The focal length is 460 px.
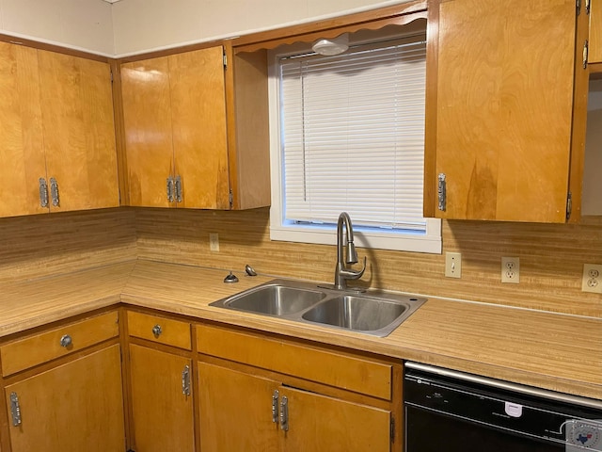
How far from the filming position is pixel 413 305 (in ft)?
6.33

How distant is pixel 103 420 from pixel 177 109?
1.54 meters

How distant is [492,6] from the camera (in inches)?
60.2

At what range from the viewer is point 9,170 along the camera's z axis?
2.09 m

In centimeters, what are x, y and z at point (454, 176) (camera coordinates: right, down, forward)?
(55, -18, 166)

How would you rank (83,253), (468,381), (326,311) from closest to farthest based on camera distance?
(468,381)
(326,311)
(83,253)

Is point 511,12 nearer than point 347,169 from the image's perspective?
Yes

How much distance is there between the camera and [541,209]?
1526 millimetres

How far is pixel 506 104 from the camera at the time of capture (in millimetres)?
1542

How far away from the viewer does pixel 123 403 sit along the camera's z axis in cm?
227

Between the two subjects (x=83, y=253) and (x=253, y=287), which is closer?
(x=253, y=287)

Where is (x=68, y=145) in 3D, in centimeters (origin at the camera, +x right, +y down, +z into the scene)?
(-117, -40, 231)

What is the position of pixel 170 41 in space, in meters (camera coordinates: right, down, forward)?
(-0.66, -0.94, 2.35)

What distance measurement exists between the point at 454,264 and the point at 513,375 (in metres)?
0.72

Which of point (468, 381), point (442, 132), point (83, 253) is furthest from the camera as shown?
point (83, 253)

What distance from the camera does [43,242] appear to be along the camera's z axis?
2.54 meters

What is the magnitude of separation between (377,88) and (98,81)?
4.80 feet

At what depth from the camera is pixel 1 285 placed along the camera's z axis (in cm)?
236

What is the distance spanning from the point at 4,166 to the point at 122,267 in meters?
0.93

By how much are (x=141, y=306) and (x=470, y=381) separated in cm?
148

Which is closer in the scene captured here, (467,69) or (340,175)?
(467,69)

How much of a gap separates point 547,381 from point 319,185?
140cm

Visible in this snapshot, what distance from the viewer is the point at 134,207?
9.86 ft
